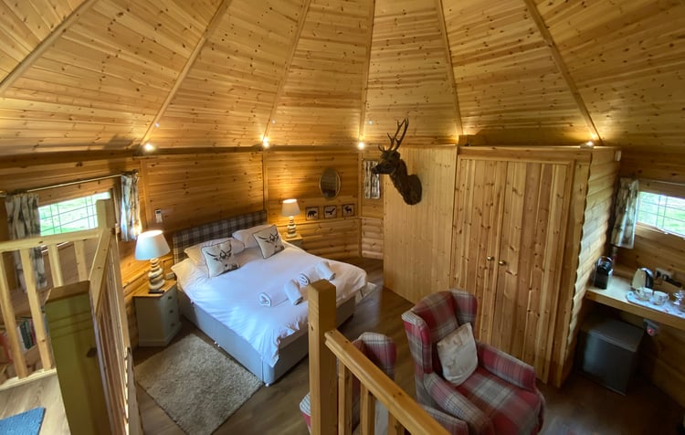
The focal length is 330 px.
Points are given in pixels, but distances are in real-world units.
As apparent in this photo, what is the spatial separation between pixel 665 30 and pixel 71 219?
19.1 feet

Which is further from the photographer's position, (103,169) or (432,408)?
(103,169)

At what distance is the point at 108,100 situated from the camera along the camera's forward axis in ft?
10.4

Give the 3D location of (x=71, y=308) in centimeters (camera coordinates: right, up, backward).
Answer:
(-75, -25, -90)

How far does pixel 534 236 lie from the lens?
345 centimetres

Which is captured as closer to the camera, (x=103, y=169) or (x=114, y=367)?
(x=114, y=367)

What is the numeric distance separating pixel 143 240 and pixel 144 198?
0.83 meters

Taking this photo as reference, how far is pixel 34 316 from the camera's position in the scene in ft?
7.32

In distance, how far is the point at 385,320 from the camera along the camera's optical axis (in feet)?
15.4

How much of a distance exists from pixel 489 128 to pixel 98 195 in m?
5.26

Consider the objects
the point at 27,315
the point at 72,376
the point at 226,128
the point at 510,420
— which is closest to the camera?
the point at 72,376

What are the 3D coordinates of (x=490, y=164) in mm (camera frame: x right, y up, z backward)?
(1711, 616, -3750)

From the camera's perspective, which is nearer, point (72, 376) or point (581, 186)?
point (72, 376)

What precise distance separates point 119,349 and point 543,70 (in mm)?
4513

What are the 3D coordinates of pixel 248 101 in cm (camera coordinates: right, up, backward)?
(-134, 165, -464)

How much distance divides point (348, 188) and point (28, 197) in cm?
500

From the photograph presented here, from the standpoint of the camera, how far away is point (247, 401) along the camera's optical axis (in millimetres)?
3279

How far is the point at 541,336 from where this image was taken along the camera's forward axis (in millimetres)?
3535

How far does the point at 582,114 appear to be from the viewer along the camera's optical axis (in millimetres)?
3672

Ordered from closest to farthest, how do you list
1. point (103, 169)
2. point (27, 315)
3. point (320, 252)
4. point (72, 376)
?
point (72, 376), point (27, 315), point (103, 169), point (320, 252)

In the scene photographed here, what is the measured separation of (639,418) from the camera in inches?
125

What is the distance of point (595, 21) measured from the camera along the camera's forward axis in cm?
275

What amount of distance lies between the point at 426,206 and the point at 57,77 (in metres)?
4.21
